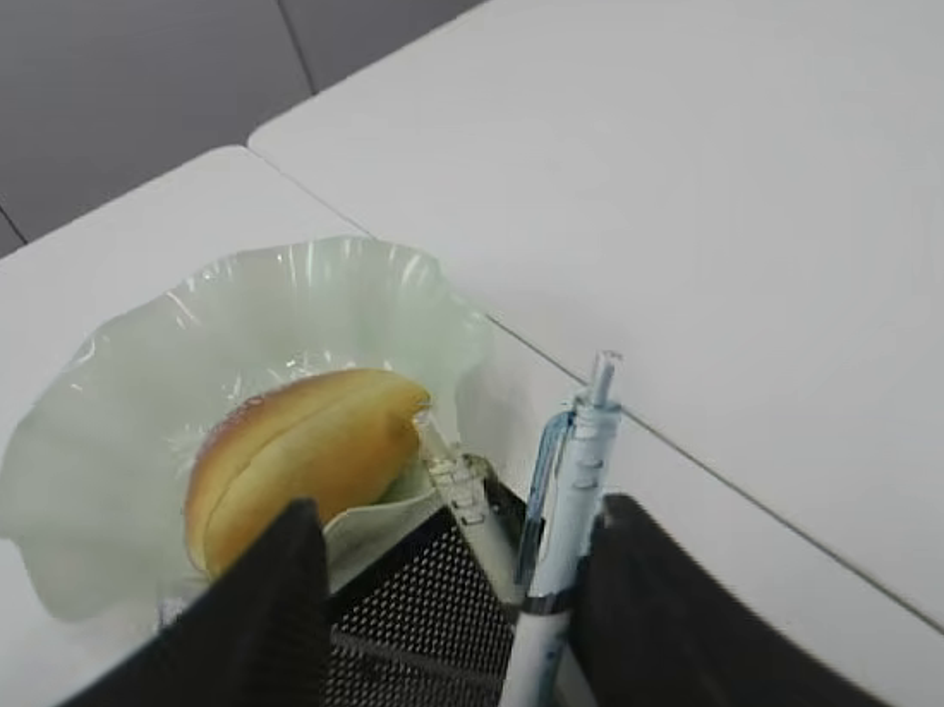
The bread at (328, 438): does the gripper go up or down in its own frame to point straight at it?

down

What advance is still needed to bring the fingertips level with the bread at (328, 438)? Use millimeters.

~179 mm

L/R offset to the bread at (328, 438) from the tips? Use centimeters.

4.4 cm to the left

